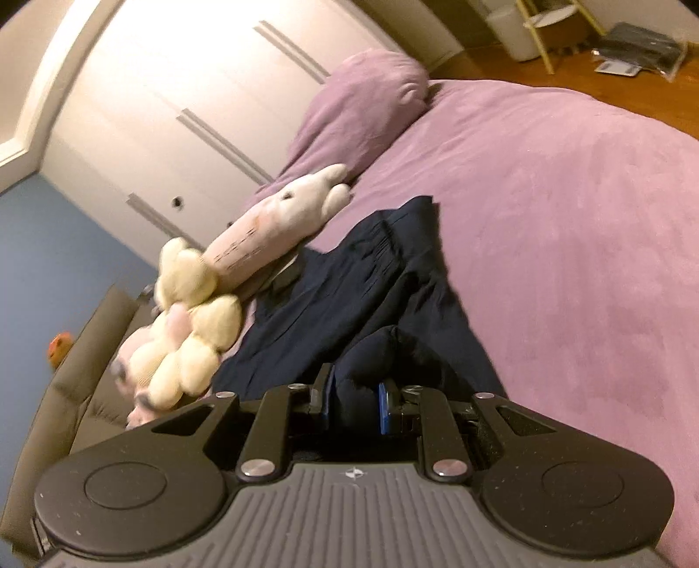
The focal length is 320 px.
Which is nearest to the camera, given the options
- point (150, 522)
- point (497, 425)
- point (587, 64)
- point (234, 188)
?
point (150, 522)

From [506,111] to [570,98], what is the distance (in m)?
0.129

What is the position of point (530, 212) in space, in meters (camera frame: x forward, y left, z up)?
(0.308, -0.191, 0.089)

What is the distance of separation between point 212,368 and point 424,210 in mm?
679

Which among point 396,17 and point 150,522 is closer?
point 150,522

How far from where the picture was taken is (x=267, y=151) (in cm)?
204.4

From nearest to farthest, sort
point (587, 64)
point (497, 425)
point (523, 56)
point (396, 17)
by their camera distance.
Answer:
point (497, 425), point (587, 64), point (523, 56), point (396, 17)

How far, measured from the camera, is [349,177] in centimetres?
81.6

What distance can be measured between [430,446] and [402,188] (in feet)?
1.854

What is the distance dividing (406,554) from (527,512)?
0.022 m

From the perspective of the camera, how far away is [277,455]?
6.1 cm

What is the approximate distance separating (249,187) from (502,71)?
203.9cm

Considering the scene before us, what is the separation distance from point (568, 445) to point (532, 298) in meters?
0.228

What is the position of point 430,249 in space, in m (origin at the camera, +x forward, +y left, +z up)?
(0.369, -0.090, 0.052)

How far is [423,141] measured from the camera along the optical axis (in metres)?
0.636

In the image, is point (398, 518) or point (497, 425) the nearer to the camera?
point (398, 518)

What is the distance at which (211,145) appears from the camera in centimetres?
195.8

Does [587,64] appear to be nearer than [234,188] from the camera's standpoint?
Yes

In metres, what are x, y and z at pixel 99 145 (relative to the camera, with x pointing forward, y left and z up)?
(1.760, 1.958, 1.153)

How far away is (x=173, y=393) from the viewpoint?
0.794 meters

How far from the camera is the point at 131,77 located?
1519mm

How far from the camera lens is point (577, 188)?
0.267 metres

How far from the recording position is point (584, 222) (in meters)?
0.243
